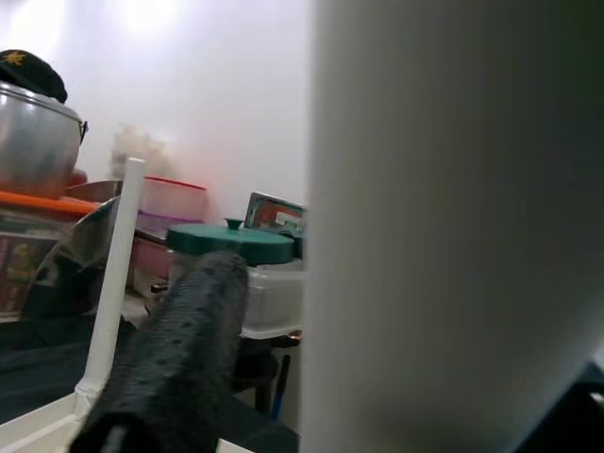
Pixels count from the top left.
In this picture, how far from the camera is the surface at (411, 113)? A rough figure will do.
6 cm.
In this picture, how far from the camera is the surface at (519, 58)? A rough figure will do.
5 cm.
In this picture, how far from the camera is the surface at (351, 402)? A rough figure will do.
7 cm.
